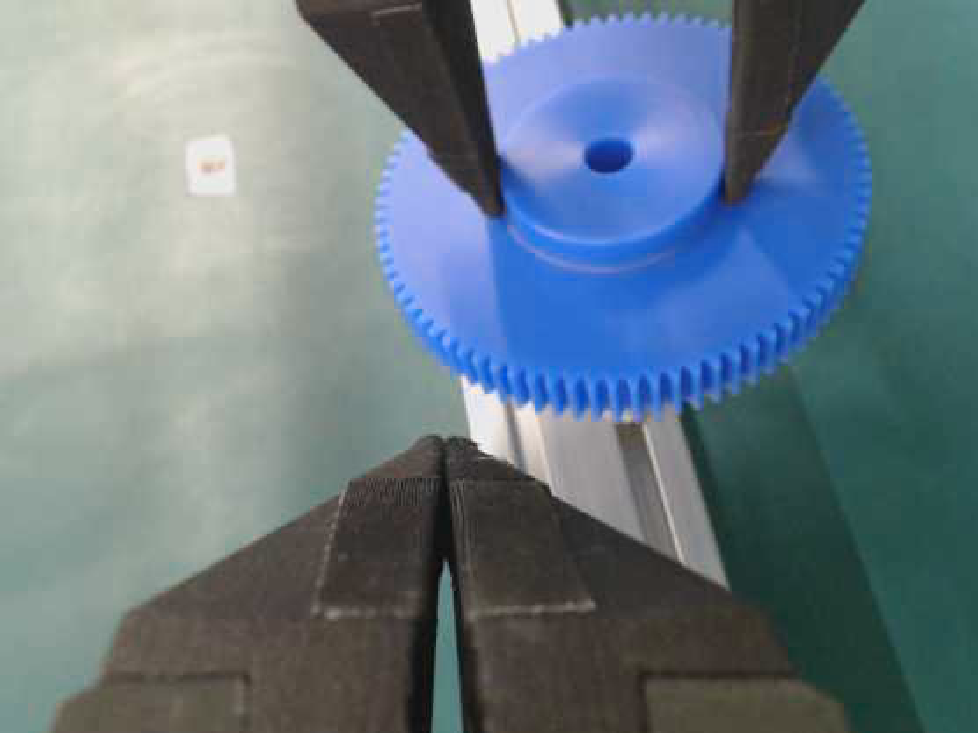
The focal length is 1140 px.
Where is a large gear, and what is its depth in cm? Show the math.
Location: (628, 294)
Edge pixels: (403, 313), (856, 124)
Size in the image = sqrt((856 - 403)^2 + (313 - 124)^2) = 491 px
Real size: about 9.1 cm
Depth = focal length * real size / size in the image = 1140 * 9.1 / 491 = 21.1 cm
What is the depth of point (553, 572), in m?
0.104
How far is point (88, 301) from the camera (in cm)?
40.5
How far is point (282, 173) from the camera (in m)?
0.428
